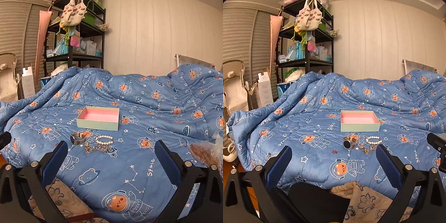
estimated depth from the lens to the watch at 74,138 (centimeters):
38.6
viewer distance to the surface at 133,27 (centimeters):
124.4
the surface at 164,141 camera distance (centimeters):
42.4
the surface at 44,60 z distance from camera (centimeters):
106.5
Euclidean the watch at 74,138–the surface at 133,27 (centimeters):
169.2
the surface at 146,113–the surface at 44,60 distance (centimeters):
132.6
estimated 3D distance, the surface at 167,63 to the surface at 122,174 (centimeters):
153.4
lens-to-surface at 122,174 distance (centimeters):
27.7
